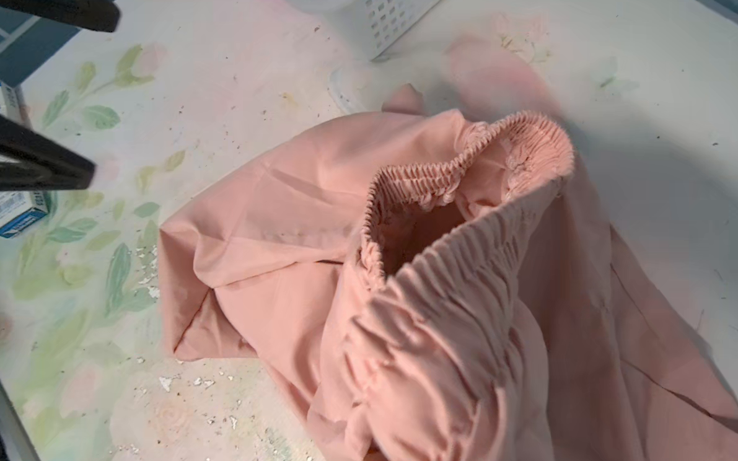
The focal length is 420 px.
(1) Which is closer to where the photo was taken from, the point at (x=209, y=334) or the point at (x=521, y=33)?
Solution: The point at (x=209, y=334).
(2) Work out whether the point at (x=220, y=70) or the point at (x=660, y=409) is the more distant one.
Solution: The point at (x=220, y=70).
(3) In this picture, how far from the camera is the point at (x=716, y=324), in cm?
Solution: Roughly 26.9 cm.
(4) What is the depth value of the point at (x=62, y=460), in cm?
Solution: Roughly 41.9 cm.
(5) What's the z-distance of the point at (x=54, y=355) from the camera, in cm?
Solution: Roughly 46.0 cm.
